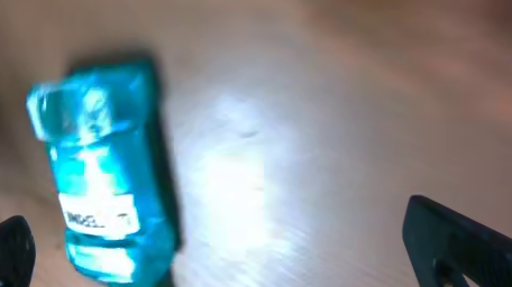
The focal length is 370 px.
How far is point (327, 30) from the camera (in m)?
0.177
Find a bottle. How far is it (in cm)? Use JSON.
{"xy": [103, 184], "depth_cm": 21.4}
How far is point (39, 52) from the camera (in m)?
0.251
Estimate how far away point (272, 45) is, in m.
0.189
